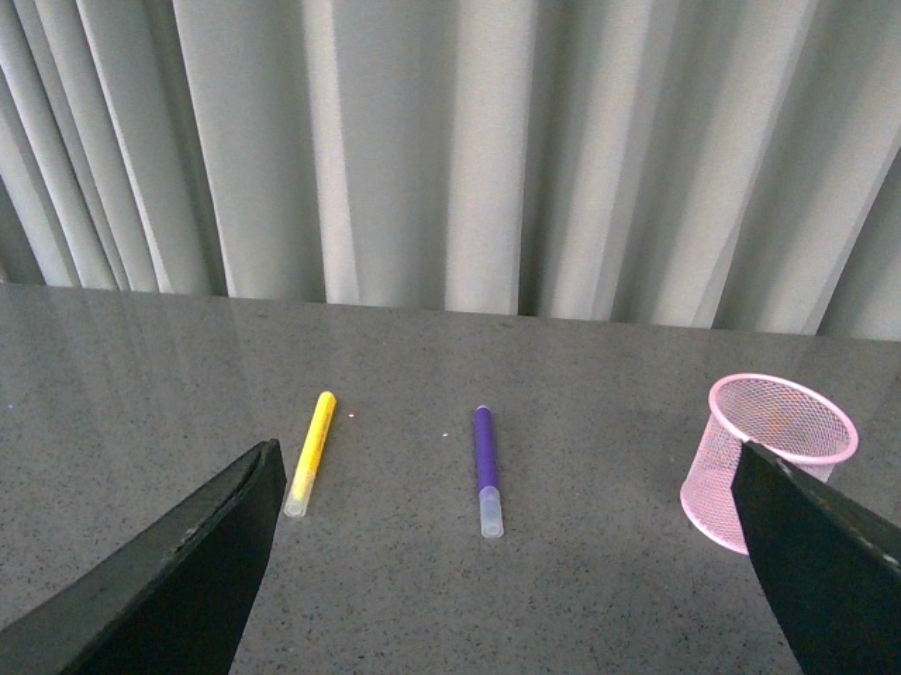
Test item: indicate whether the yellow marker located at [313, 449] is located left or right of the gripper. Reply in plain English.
The yellow marker located at [313, 449] lies to the gripper's left.
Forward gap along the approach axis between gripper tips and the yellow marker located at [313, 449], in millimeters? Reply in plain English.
The approach-axis offset between the TCP and the yellow marker located at [313, 449] is 263 millimeters.
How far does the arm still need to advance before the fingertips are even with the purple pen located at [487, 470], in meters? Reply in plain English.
In the pointing direction, the distance still to close between the jaws and the purple pen located at [487, 470] is 0.248 meters.
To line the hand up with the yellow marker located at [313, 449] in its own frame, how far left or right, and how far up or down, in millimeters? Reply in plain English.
The in-plane displacement from the gripper axis to the yellow marker located at [313, 449] amounts to 115 millimeters to the left and 220 millimeters down.
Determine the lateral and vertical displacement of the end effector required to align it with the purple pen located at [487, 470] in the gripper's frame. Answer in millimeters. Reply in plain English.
In the end effector's frame, pointing the fingers straight at the purple pen located at [487, 470] calls for a shift of 20 millimeters to the right and 229 millimeters down.
